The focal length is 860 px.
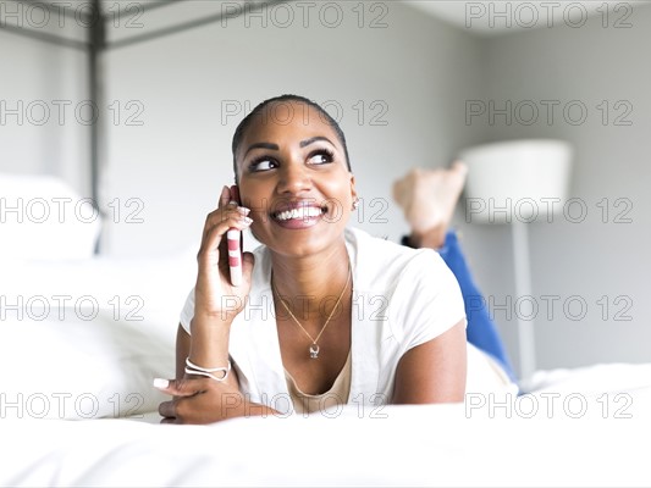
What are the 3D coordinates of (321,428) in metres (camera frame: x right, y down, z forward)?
(0.00, 0.15, 0.68)

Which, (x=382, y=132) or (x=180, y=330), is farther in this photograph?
(x=382, y=132)

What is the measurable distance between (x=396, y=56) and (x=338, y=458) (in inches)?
113

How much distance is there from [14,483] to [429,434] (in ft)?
1.16

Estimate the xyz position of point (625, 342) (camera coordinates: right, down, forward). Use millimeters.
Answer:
(1227, 402, 3473)

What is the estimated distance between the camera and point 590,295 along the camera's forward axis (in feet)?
12.0

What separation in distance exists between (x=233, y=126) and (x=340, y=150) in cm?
124

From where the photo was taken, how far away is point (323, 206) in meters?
1.02

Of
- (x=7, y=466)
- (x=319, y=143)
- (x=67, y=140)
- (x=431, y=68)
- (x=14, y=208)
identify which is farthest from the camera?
(x=431, y=68)

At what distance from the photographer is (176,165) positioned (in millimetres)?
2132

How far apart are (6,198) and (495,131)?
2991 mm

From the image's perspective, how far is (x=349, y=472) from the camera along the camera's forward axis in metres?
0.57

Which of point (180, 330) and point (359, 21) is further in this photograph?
point (359, 21)

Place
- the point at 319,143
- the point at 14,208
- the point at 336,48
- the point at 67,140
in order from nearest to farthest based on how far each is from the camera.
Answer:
the point at 319,143 < the point at 14,208 < the point at 67,140 < the point at 336,48

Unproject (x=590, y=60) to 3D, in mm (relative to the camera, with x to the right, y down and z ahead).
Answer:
(1162, -806, 3732)

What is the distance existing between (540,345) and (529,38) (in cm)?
140

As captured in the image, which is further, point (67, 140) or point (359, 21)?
point (359, 21)

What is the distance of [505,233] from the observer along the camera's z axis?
3919 millimetres

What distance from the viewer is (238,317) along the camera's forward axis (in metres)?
1.13

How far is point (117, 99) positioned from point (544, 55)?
7.90ft

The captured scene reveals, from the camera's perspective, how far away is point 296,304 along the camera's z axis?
1.14m

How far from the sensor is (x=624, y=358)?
3.46 m

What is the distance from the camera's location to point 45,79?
1949 mm
